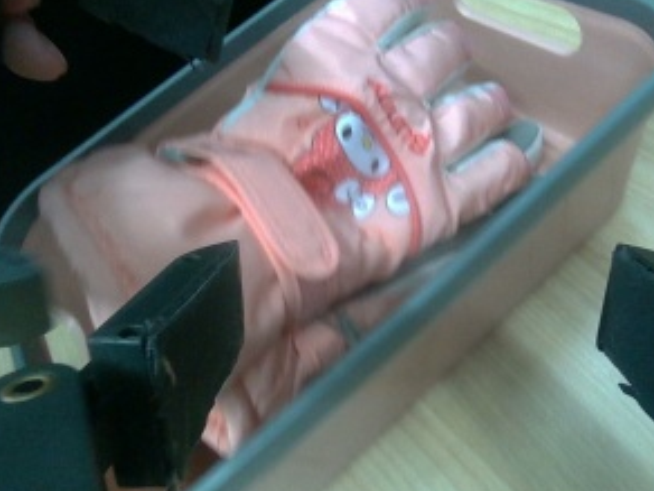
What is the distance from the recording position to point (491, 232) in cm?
14.6

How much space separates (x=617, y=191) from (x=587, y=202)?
0.093 feet

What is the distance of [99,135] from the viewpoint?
264 millimetres

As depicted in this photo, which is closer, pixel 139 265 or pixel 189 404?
pixel 189 404

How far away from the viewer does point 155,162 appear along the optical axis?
0.155m

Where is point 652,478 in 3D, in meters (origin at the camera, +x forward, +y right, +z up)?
(0.166, 0.120, -0.086)

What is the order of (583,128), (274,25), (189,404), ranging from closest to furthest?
(189,404), (583,128), (274,25)

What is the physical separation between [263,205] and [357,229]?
3.7 centimetres

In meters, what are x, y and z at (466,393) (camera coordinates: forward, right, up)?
(0.208, 0.062, -0.065)

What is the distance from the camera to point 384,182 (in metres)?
0.178

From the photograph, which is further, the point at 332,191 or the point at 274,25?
the point at 274,25

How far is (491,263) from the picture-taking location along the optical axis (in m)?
0.150

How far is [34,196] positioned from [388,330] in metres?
0.208

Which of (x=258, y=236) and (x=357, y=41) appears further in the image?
(x=357, y=41)

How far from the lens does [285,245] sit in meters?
0.149

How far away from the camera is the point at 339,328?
0.173 m

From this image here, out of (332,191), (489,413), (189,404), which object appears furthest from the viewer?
(489,413)

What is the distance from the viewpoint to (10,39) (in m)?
0.141

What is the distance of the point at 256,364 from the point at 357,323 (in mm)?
40

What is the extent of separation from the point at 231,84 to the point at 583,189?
19.3cm

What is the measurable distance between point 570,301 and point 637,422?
0.056 m

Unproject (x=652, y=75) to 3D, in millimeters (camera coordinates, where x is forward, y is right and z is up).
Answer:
(153, 109, 57)

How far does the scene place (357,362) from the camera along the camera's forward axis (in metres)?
0.140
